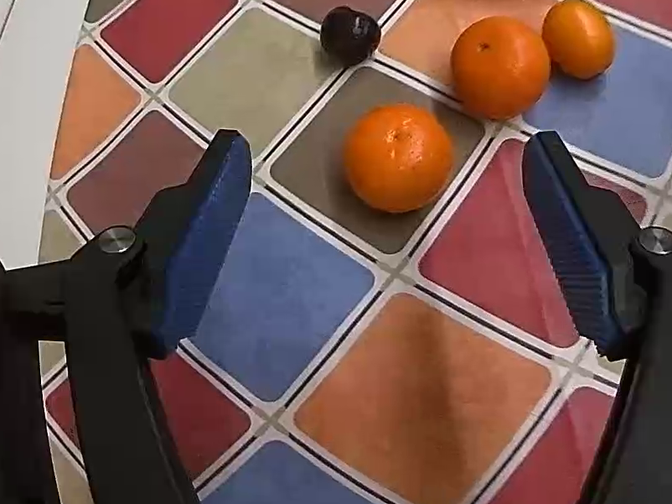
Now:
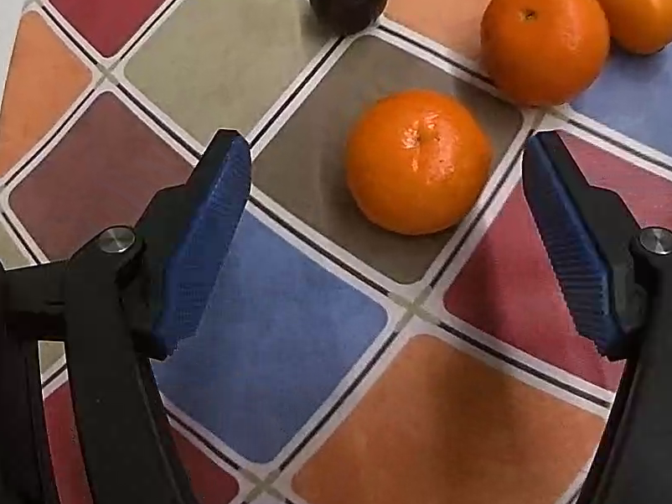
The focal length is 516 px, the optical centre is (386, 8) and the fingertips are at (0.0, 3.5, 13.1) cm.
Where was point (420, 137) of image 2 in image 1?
[397, 135]
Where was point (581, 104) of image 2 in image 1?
[531, 118]
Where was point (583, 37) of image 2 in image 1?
[526, 64]
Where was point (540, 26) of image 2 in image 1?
[492, 56]
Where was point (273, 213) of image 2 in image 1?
[288, 200]
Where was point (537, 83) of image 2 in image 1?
[493, 101]
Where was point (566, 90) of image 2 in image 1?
[516, 106]
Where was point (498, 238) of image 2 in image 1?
[465, 219]
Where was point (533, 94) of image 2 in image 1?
[490, 110]
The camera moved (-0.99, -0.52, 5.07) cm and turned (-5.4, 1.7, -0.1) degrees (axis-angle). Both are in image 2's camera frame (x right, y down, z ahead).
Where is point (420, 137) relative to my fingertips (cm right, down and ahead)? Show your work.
Match in image 1: (397, 135)
Lens distortion: small
With the camera's turn undone = (397, 135) rotated by (5.4, -1.7, 0.1) degrees = (381, 84)
Shift in y = 84 - 137 = -53 px
Pixels from centre = 84 - 8 = 76 px
Depth = (focal length * move down - pixels from centre * move ahead) / shift = (516 * (-0.52) - 76 * 5.07) / (-53) = (-268.32 - 385.32) / (-53) = -653.64 / (-53) = 12.3 cm
Right of the camera = (x - centre x) * depth / focal length = (420 - 386) * 12.3 / 516 = 0.8 cm
Down from the camera = (y - centre y) * depth / focal length = (137 - 8) * 12.3 / 516 = 3.1 cm
From the fingertips = (right, down, depth) - fingertips = (0.8, 3.1, 12.3) - (0.0, 3.5, 13.1) = (0.8, -0.4, -0.8) cm
Between the fingers? yes
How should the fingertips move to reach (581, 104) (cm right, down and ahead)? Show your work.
Match in image 1: (531, 118)
Lens distortion: noticeable, but triangulation still works here
With the camera's turn undone = (531, 118) rotated by (5.4, -1.7, 0.1) degrees = (512, 68)
Shift in x = 512 - 581 = -69 px
Pixels from centre = 512 - 386 = 126 px
Depth = (focal length * move right - pixels from centre * move ahead) / shift = (516 * (-0.99) - 126 * 5.07) / (-69) = (-510.84 - 638.82) / (-69) = -1149.66 / (-69) = 16.7 cm
Right of the camera ~ 6.7 cm
Down from the camera ~ 3.3 cm
From the fingertips = (right, down, depth) - fingertips = (6.7, 3.3, 16.7) - (0.0, 3.5, 13.1) = (6.7, -0.2, 3.6) cm
Between the fingers? no
